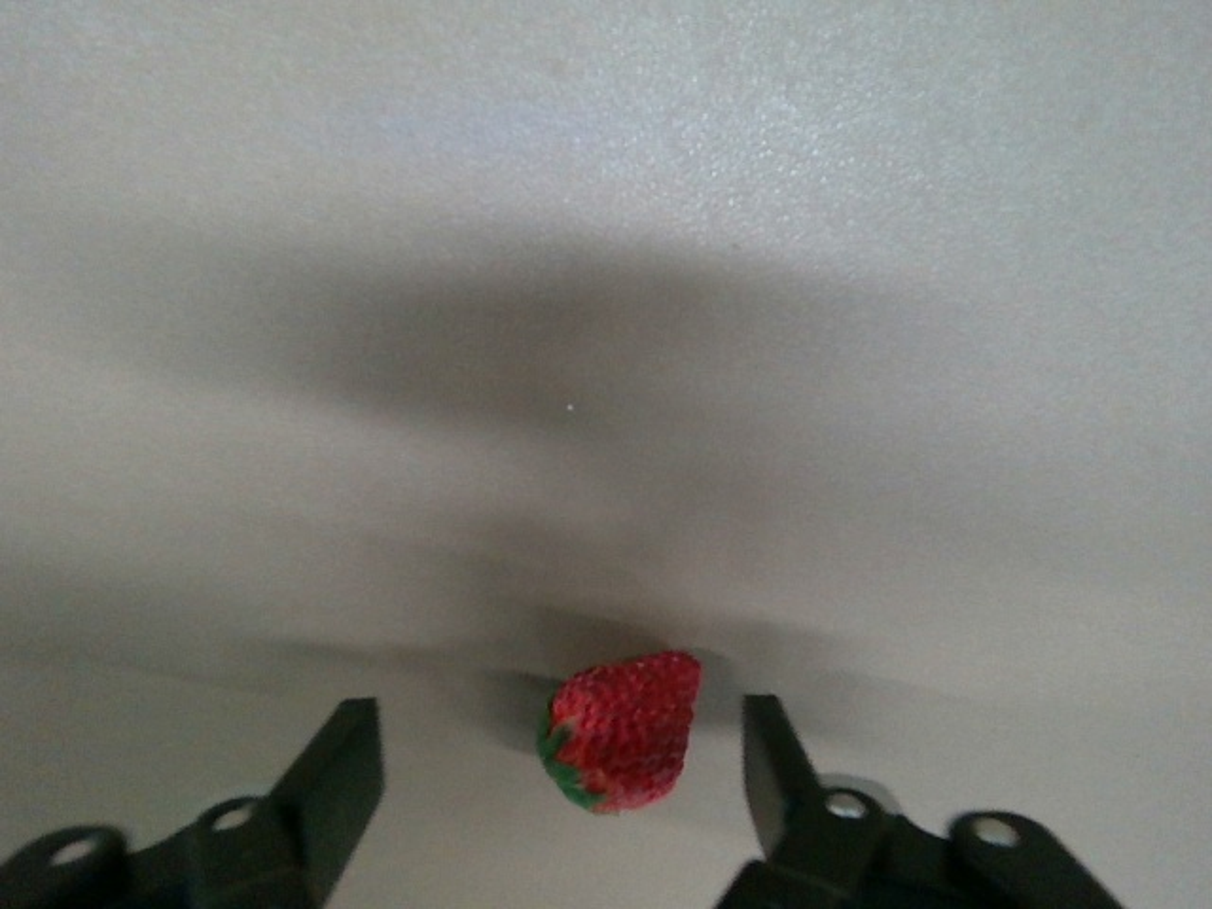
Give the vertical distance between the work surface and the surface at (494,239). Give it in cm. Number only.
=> 0.0
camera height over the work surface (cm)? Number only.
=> 14.9
